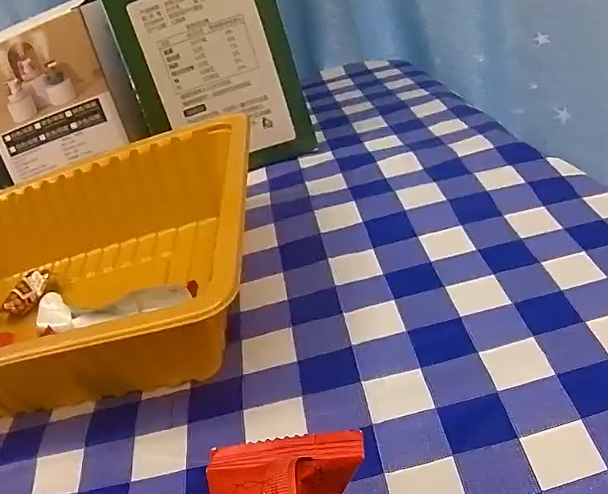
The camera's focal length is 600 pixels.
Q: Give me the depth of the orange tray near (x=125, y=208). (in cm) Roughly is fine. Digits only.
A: 43
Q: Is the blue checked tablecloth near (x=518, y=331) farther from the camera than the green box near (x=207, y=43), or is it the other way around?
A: green box
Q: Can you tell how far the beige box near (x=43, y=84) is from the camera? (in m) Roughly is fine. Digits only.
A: 0.53
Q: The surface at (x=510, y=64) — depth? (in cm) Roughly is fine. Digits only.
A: 77
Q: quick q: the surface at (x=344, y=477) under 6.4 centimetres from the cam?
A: No
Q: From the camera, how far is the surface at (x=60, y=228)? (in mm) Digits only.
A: 438
